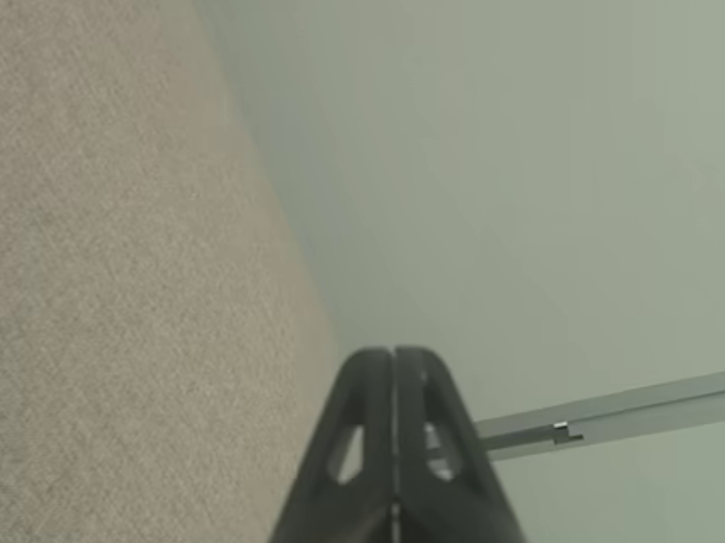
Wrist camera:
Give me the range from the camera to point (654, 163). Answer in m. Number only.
0.802
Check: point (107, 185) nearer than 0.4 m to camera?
Yep
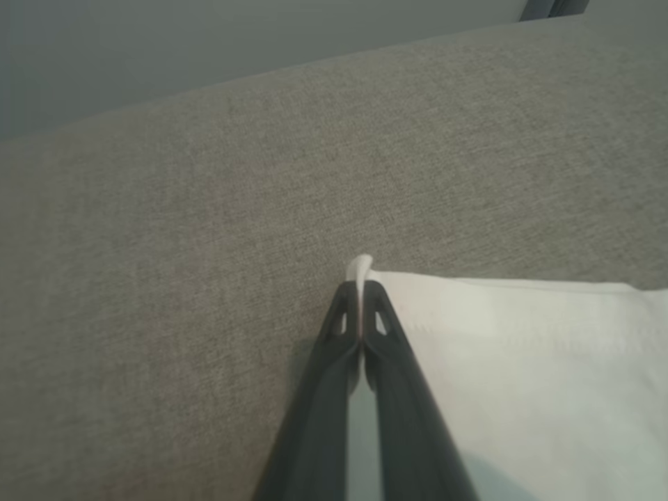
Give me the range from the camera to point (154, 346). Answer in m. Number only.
0.102
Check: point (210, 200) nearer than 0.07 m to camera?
Nope
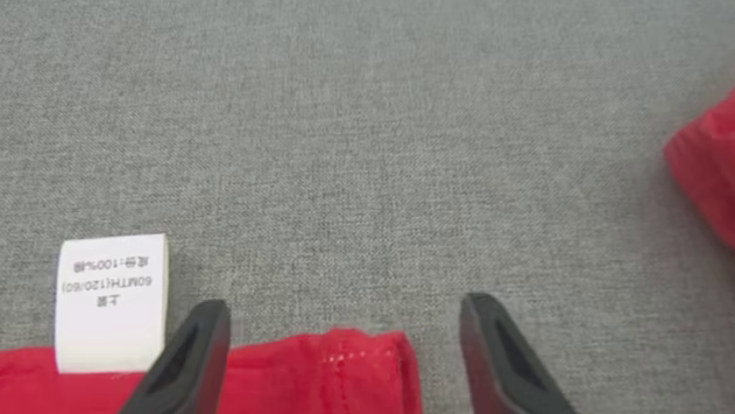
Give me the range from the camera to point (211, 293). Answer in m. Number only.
0.149
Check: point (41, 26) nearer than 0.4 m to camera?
Yep
